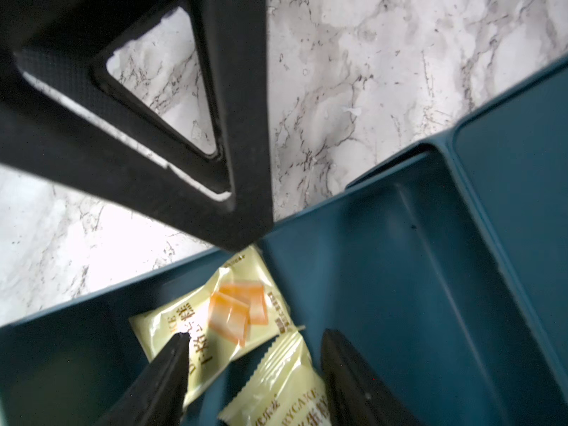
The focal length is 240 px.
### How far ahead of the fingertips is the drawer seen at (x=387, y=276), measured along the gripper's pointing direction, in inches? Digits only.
2.3

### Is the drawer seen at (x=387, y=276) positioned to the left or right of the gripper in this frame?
right

